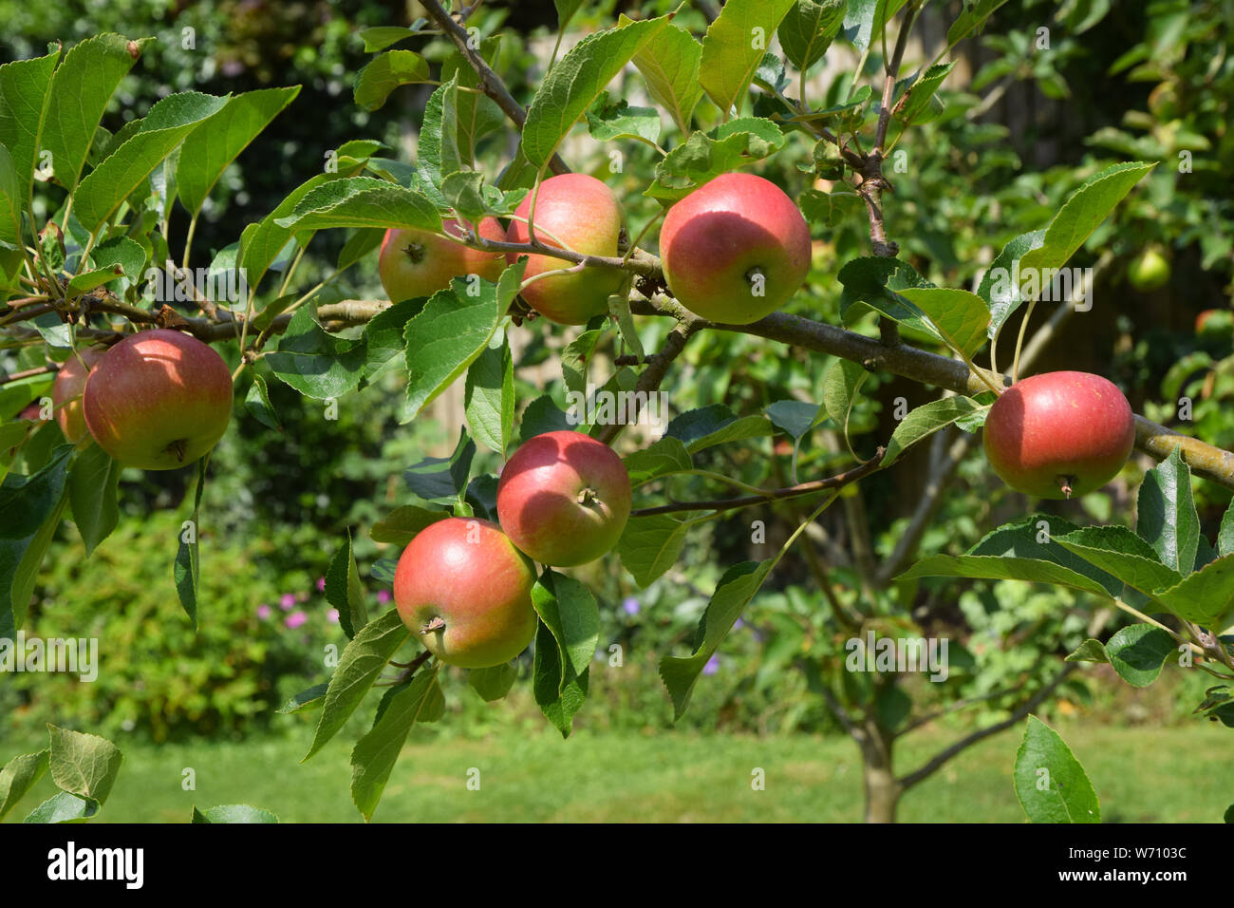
(1) Quick one: is the apple at (735, 249) under 3 cm wide? Reply YES or NO.
Solution: NO
(2) how long is the green leaf at (190, 554) actually, not in the image
Measure in cm.
Solution: I'd put the green leaf at (190, 554) at 8.6 cm.
(3) Camera-to-cluster of apples at (585, 217) range? Measure in cm.
Solution: The depth is 72.0 cm.
(4) What length does the cluster of apples at (585, 217) have? Measure in cm.
Solution: About 18.9 cm, I think.
